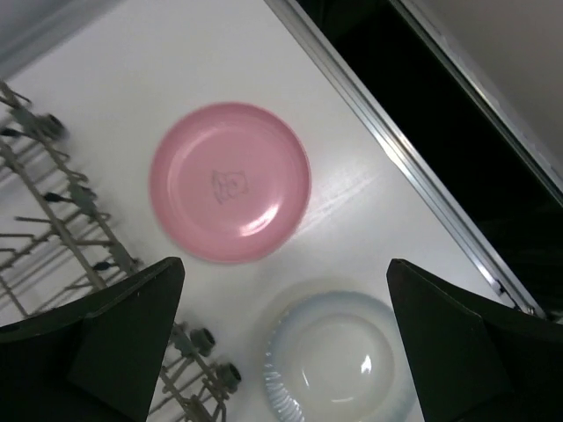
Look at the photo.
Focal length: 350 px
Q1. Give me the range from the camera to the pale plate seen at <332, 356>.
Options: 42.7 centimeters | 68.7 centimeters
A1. 42.7 centimeters

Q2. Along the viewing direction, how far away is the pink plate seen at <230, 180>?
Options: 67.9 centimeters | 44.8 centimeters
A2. 44.8 centimeters

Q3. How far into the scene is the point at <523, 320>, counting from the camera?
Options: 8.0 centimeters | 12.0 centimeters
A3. 8.0 centimeters

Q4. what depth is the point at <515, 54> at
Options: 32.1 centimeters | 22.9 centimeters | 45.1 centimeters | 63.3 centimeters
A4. 45.1 centimeters

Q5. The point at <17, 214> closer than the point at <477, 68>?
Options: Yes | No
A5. Yes

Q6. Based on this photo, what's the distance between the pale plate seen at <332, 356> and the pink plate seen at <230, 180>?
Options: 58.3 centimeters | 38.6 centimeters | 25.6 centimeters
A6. 25.6 centimeters

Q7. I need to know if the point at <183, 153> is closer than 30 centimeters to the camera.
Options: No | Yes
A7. No

